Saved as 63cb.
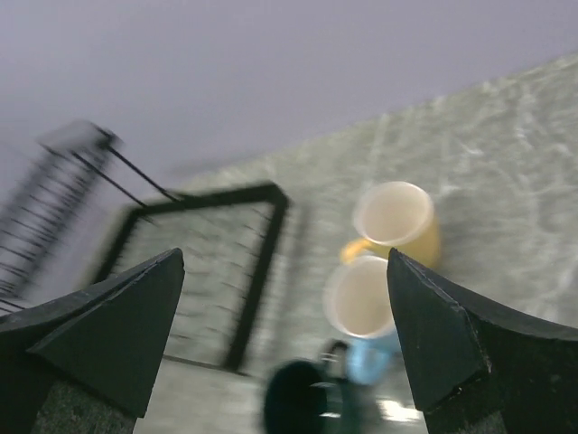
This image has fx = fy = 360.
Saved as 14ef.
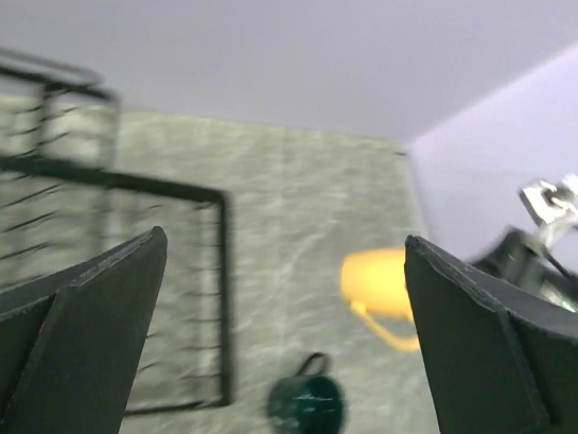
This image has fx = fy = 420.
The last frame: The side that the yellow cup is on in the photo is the right.
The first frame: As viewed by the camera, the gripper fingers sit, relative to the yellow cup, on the left.
